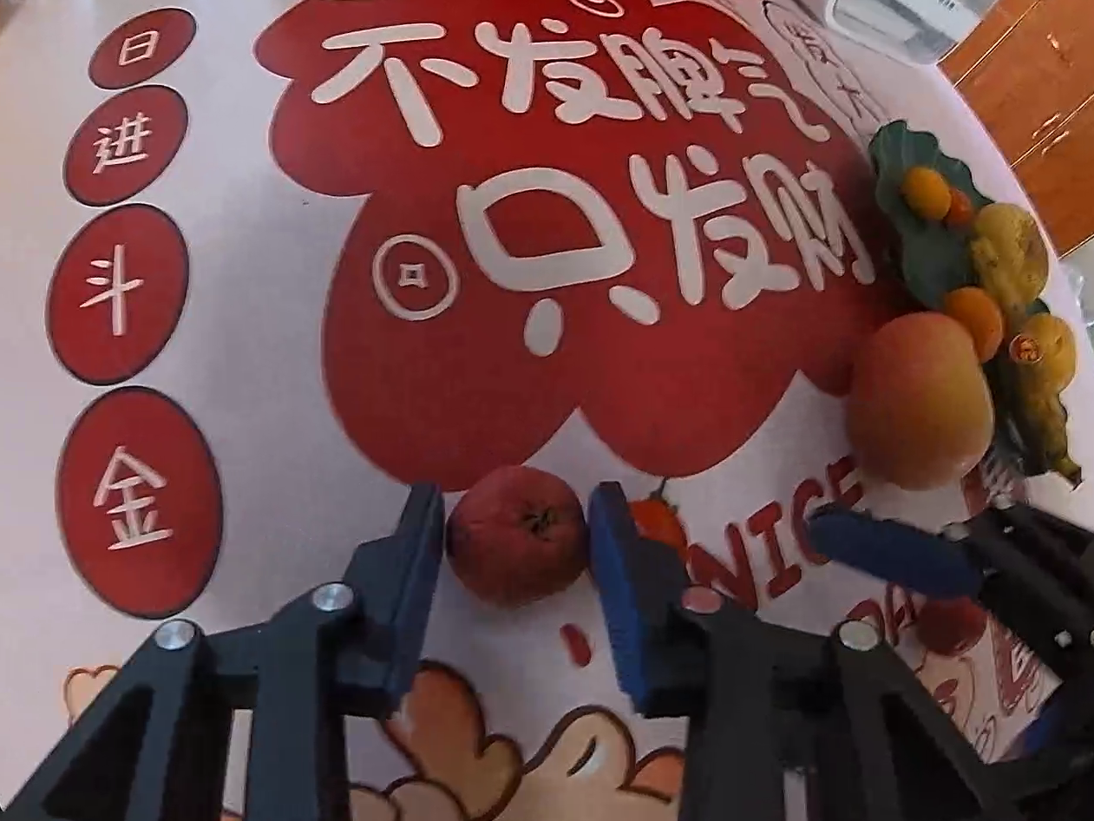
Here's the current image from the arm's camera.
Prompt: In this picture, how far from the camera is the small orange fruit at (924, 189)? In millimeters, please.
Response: 232

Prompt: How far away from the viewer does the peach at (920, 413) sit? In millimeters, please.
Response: 139

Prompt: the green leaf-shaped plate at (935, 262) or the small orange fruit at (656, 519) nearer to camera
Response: small orange fruit

